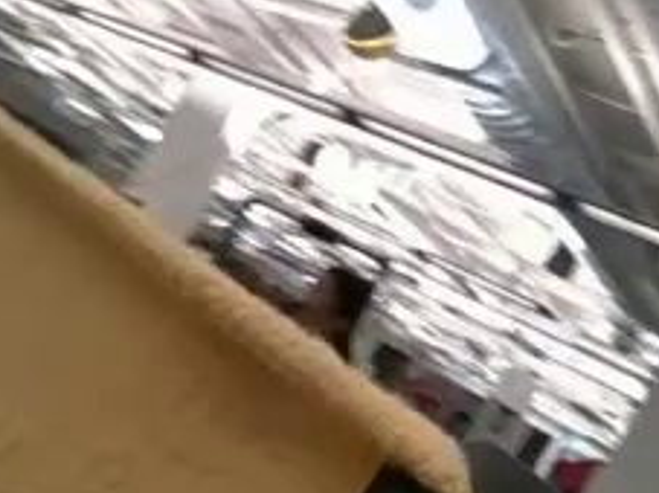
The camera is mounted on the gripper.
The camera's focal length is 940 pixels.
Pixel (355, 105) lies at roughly 4.50 meters from the camera.
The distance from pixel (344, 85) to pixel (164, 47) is 0.89 meters.
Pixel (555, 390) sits 4.63 meters from the camera.
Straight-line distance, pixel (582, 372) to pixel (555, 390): 0.16 meters.
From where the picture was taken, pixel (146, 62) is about 4.66 meters away.
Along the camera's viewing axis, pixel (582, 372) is 4.63 meters out.
